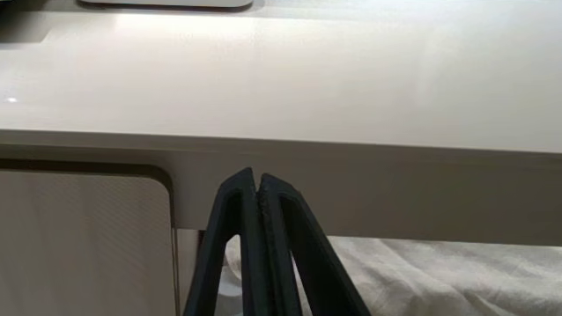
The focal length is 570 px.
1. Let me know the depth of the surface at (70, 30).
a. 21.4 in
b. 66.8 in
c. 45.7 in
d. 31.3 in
a
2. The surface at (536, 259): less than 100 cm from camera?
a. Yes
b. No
a
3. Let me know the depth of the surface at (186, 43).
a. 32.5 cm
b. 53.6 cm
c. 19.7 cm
b
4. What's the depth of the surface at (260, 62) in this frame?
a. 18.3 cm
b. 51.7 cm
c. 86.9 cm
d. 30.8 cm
b
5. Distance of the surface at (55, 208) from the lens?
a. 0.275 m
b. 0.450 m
b
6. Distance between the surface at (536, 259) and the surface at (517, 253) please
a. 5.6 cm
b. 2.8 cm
b
